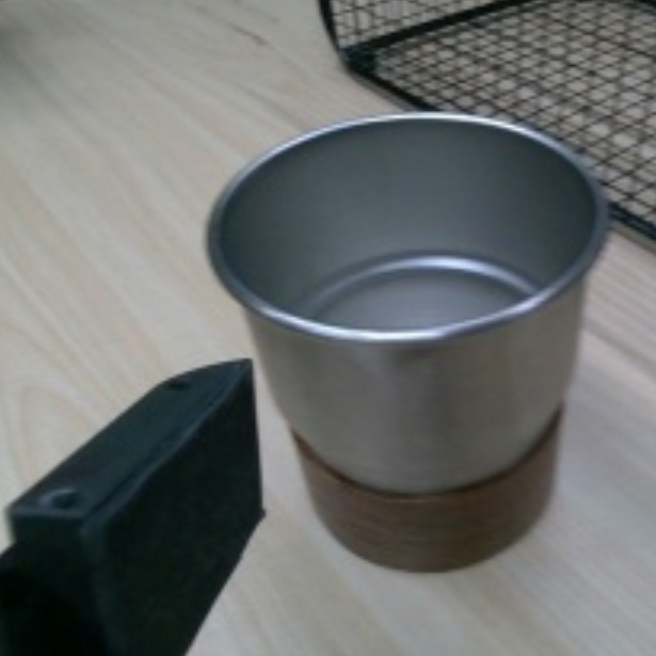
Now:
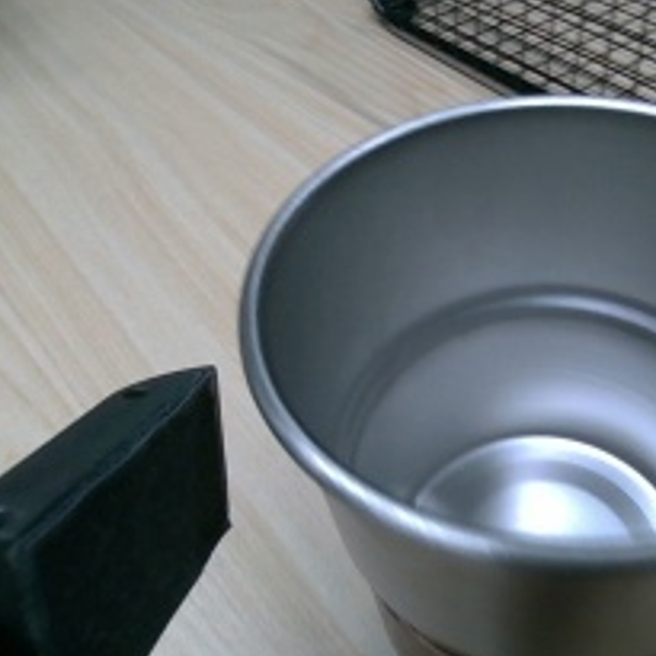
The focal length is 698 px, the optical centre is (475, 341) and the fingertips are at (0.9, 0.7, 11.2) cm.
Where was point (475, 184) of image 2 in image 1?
[374, 172]
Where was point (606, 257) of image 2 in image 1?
[466, 227]
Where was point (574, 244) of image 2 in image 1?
[445, 218]
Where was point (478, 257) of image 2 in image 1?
[379, 228]
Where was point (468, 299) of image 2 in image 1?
[372, 258]
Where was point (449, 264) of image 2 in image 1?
[358, 232]
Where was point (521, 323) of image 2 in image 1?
[411, 277]
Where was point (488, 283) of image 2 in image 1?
[386, 247]
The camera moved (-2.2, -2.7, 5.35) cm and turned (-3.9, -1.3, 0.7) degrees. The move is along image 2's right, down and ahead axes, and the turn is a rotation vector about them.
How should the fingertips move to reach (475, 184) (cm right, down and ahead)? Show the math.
In image 1: (374, 172)
Lens distortion: small
With the camera's turn undone = (374, 172) rotated by (3.9, 1.3, -0.7) degrees = (386, 123)
Parallax in x = 386 − 475 = -89 px
Pixels from centre = 386 − 475 = -89 px
Depth = (focal length × move right − pixels from centre × move ahead) / parallax = (698 × (-2.2) − (-89) × 5.35) / (-89) = (-1535.6 − (-476.15)) / (-89) = -1059.45 / (-89) = 11.9 cm
Right of the camera = (x − centre x) × depth / focal length = (475 − 475) × 11.9 / 698 = 0.0 cm
Down from the camera = (y − centre y) × depth / focal length = (184 − 341) × 11.9 / 698 = -2.7 cm
From the fingertips = (right, down, depth) − fingertips = (0.0, -2.7, 11.9) − (0.9, 0.7, 11.2) = (-0.9, -3.4, 0.7) cm
Between the fingers? no
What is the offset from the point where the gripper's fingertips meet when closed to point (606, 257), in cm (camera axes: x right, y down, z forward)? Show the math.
In image 1: (466, 227)
Lens distortion: small
With the camera's turn undone = (466, 227) rotated by (3.9, 1.3, -0.7) degrees = (480, 178)
Parallax in x = 480 − 606 = -126 px
Pixels from centre = 480 − 475 = 5 px
Depth = (focal length × move right − pixels from centre × move ahead) / parallax = (698 × (-2.2) − 5 × 5.35) / (-126) = (-1535.6 − 26.75) / (-126) = -1562.35 / (-126) = 12.4 cm
Right of the camera = (x − centre x) × depth / focal length = (606 − 475) × 12.4 / 698 = 2.3 cm
Down from the camera = (y − centre y) × depth / focal length = (257 − 341) × 12.4 / 698 = -1.5 cm
From the fingertips = (right, down, depth) − fingertips = (2.3, -1.5, 12.4) − (0.9, 0.7, 11.2) = (1.4, -2.2, 1.2) cm
Between the fingers? no
